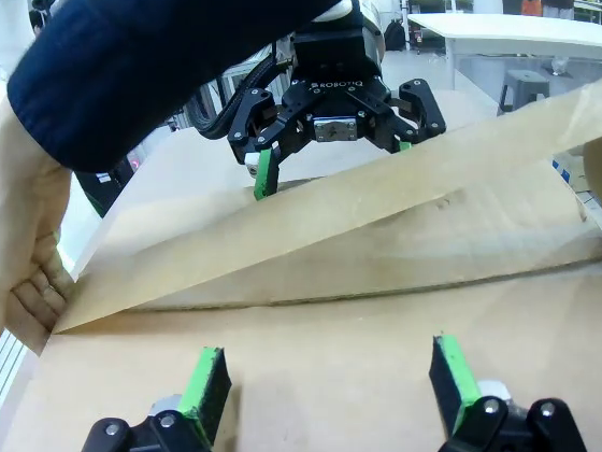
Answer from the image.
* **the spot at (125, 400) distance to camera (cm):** 15.8
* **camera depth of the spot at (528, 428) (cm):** 7.9
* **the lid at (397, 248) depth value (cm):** 21.1
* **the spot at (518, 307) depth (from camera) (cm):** 16.2
